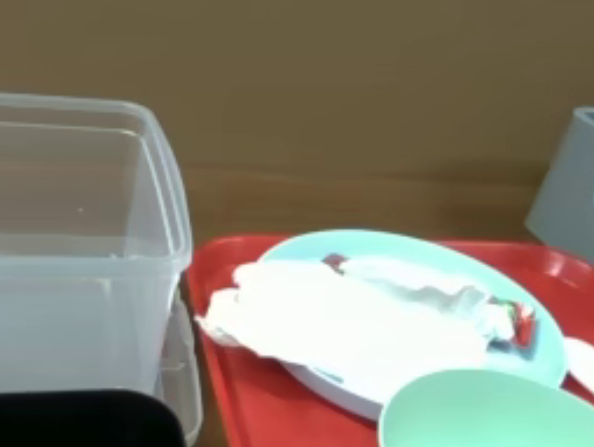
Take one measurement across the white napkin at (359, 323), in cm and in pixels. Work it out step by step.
True size: about 15.5 cm
Endpoints: (229, 289), (485, 356)
Size in the image = sqrt((485 - 229)^2 + (356 - 289)^2) = 265 px
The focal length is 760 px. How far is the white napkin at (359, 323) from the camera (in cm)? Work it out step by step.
Distance from the camera = focal length * true size / size in the image = 760 * 15.5 / 265 = 44.5 cm
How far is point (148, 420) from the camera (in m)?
0.31
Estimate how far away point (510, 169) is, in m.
0.72
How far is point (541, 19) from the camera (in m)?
0.65
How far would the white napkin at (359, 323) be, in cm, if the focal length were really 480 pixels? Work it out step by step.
Distance from the camera = focal length * true size / size in the image = 480 * 15.5 / 265 = 28.1 cm
